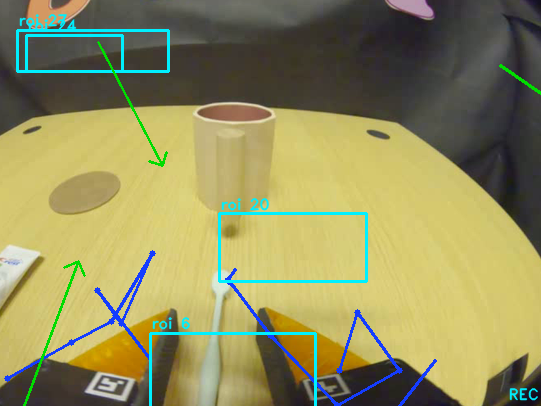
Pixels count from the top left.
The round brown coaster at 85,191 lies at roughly 0.24 meters from the camera.
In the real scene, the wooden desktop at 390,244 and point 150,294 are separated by 0.21 meters, point to point.
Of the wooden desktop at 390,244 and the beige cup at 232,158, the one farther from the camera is the wooden desktop.
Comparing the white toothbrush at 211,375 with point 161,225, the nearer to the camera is the white toothbrush at 211,375.
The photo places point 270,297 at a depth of 0.17 meters.
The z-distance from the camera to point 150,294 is 0.15 meters.
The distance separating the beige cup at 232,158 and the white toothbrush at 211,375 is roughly 0.16 meters.
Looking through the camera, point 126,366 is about 0.07 meters away.
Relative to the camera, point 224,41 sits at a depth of 0.48 meters.
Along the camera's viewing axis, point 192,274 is 0.18 meters out.
